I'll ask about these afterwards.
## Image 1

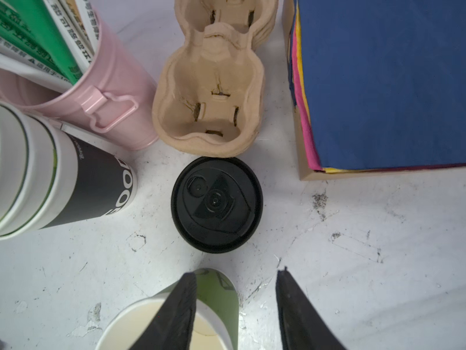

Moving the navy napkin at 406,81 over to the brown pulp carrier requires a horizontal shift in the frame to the left.
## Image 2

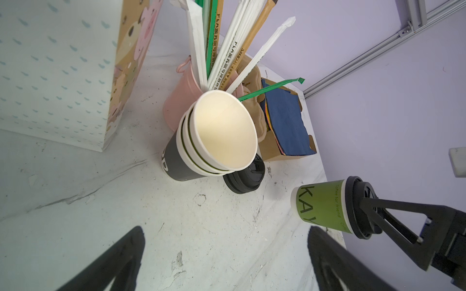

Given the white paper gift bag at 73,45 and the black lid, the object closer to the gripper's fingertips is the white paper gift bag.
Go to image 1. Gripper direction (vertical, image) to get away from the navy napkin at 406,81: down.
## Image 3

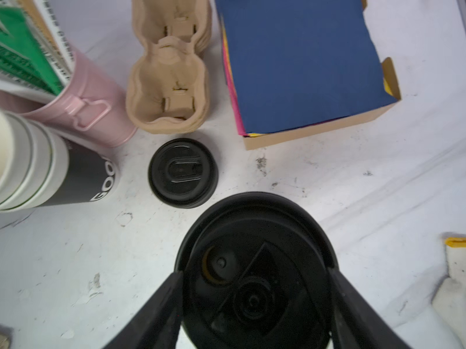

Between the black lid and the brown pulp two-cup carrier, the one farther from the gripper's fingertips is the brown pulp two-cup carrier.
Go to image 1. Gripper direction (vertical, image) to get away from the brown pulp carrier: down.
